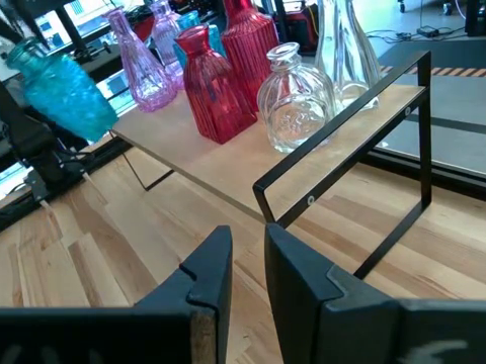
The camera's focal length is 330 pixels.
- Which way should the camera pan to bring the teal vase @ 64,95 to the centre of the view, left or right?
(a) left
(b) right
- (a)
- Pick the item nearer the photo's left edge: the narrow red vase @ 222,109 or the teal vase @ 64,95?
(a) the narrow red vase
(b) the teal vase
- (b)
